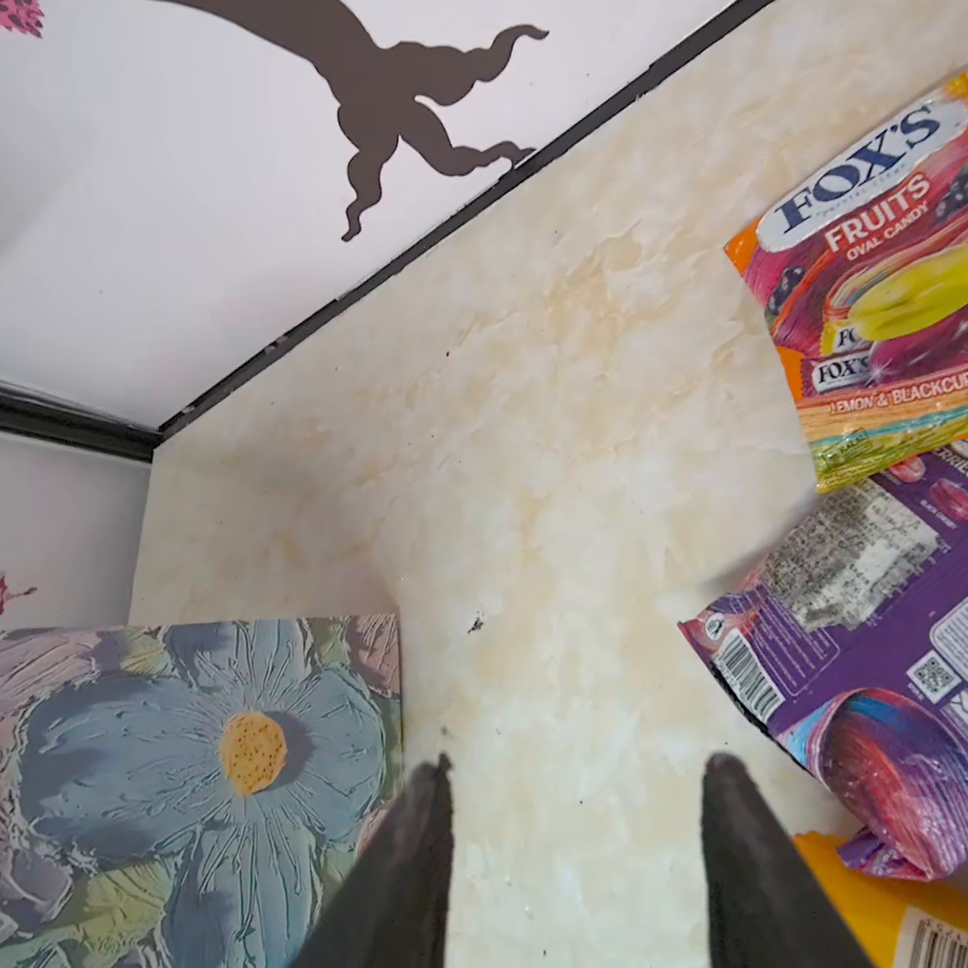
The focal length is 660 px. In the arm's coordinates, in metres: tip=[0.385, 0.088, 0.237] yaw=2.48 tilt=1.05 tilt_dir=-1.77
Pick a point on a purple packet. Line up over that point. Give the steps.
Purple packet: pixel (950, 644)
Spot straight below the gripper: (892, 755)
Gap right in the picture ~ 0.022 m
Gap up in the picture ~ 0.031 m
Picture right, in the arm's axes = (cos(yaw), sin(yaw)) = (cos(2.48), sin(2.48)) = (-0.789, 0.614)
Picture up, in the arm's axes = (-sin(yaw), cos(yaw)) = (-0.614, -0.789)
Move = gap right * picture right + gap up * picture up = 0.022 * (-0.789, 0.614) + 0.031 * (-0.614, -0.789) = (-0.036, -0.011) m
Goal = tip + move = (0.385, 0.088) + (-0.036, -0.011) = (0.349, 0.077) m
Length of the move = sqrt((-0.036)**2 + (-0.011)**2) = 0.038 m
Already lined up (within 0.02 m)? 0.038 >= 0.02, so no
